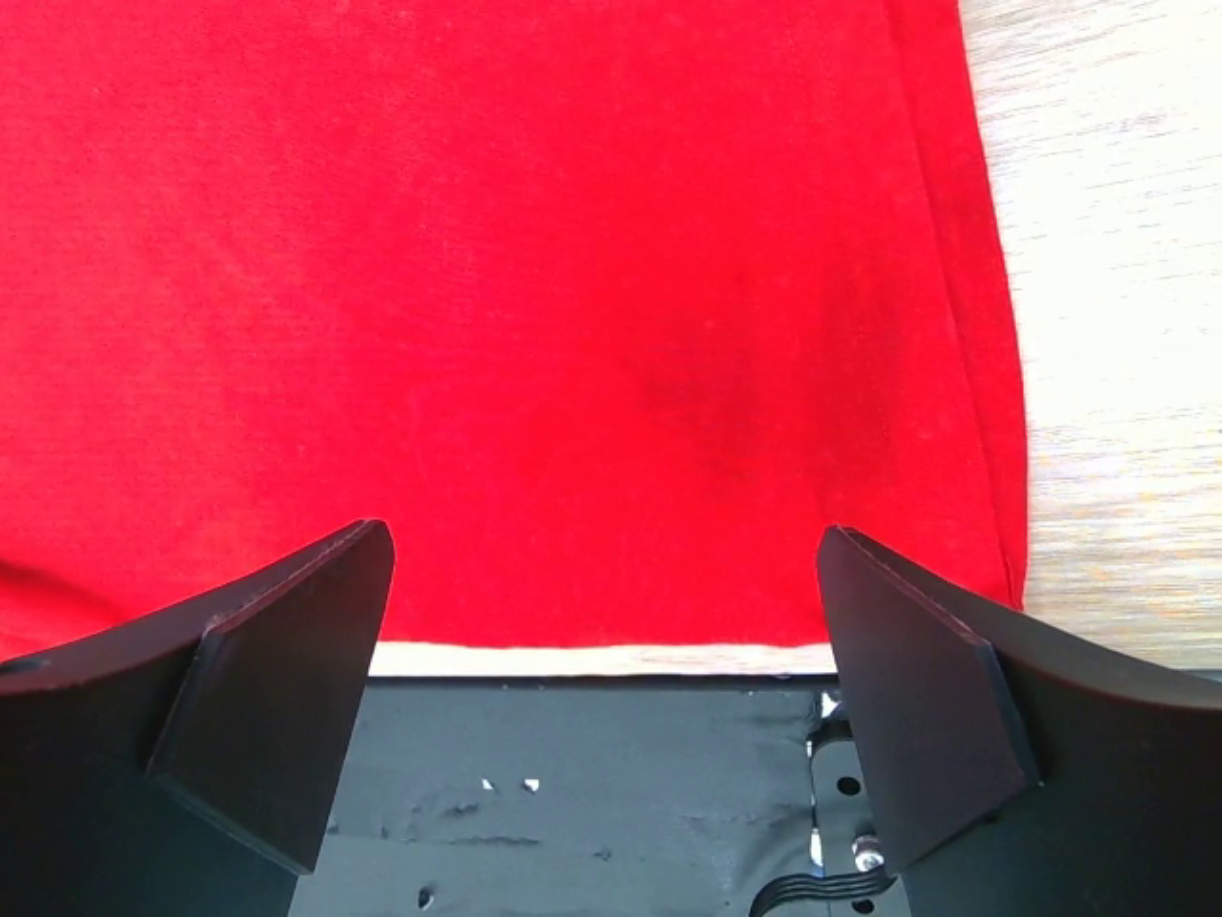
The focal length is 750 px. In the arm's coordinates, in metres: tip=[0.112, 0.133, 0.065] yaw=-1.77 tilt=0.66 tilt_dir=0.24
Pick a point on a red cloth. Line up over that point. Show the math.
Red cloth: at (613, 297)
Where the gripper would land: (670, 468)
Gap right in the image ≈ -0.016 m
Gap up in the image ≈ 0.045 m
Image right, in the arm's axes = (cos(yaw), sin(yaw)) = (cos(-1.77), sin(-1.77)) = (-0.198, -0.980)
Image up, in the arm's axes = (-sin(yaw), cos(yaw)) = (0.980, -0.198)
Move = gap right * image right + gap up * image up = -0.016 * (-0.198, -0.980) + 0.045 * (0.980, -0.198) = (0.047, 0.007) m
New position = tip + move = (0.112, 0.133) + (0.047, 0.007) = (0.159, 0.140) m
Distance to move = sqrt(0.047^2 + 0.007^2) = 0.048 m
Lined up before moving (within 0.02 m)? 0.048 >= 0.02, so no
